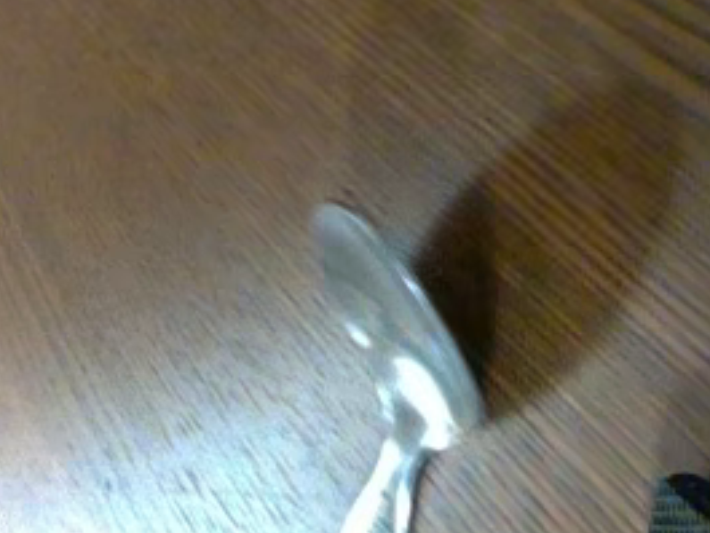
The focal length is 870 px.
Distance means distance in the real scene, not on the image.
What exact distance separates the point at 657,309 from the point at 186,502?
0.120 meters

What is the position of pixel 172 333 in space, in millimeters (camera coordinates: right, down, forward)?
(-37, 13, 177)

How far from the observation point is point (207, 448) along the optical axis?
175 millimetres

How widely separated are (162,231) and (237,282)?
2.5 cm

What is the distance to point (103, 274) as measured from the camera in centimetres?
19.4

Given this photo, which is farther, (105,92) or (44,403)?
(44,403)

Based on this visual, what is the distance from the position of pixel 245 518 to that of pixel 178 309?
0.139ft

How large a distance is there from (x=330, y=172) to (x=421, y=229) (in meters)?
0.019

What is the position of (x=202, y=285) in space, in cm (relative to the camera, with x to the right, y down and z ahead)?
(-2.9, 0.3, 16.5)

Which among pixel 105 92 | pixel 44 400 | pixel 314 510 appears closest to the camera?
pixel 314 510

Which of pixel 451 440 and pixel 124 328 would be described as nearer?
pixel 451 440

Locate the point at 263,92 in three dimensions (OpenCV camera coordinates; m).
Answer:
(-0.015, -0.029, 0.141)

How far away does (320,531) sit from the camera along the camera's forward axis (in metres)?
0.153

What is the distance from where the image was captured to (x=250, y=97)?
5.67 inches

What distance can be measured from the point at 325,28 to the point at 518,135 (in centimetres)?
3.7

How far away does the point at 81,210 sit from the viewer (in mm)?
196

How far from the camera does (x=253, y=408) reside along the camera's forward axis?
16.1cm

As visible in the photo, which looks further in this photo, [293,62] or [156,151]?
[156,151]

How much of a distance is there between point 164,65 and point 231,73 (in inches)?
0.82

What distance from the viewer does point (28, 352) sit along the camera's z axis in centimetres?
23.4

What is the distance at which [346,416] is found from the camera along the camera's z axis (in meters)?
0.142

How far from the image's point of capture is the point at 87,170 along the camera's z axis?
19.0cm

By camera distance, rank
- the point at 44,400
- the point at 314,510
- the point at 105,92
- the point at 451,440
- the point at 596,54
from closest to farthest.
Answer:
the point at 596,54 → the point at 451,440 → the point at 314,510 → the point at 105,92 → the point at 44,400
